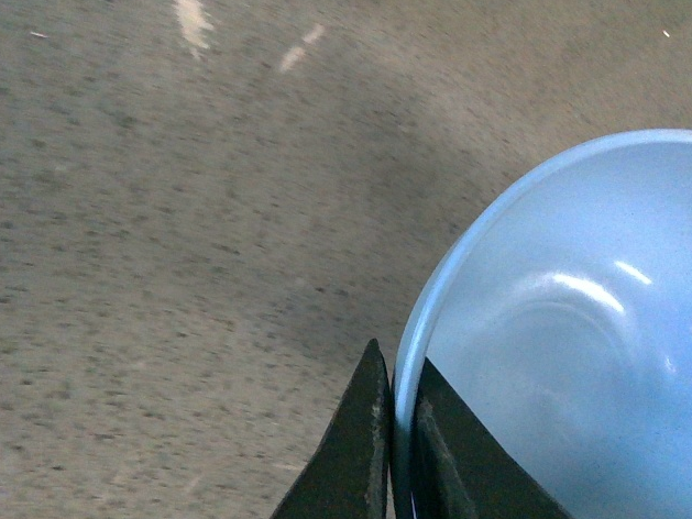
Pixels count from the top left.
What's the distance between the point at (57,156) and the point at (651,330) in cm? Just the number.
22.4
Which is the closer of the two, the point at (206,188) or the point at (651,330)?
point at (651,330)
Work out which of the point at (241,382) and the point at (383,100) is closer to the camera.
point at (241,382)
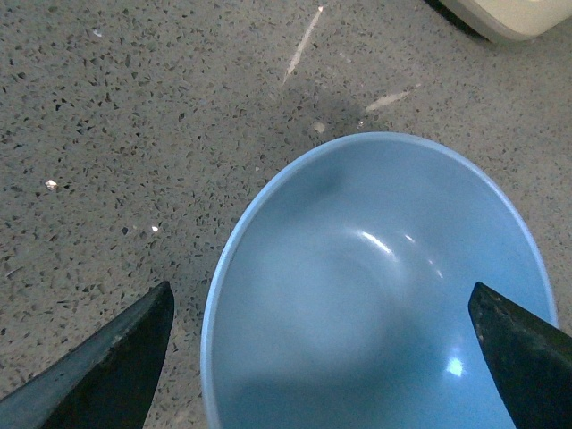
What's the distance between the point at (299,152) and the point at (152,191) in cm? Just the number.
6.9
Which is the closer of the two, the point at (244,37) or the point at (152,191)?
point at (152,191)
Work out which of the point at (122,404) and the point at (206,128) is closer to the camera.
point at (122,404)
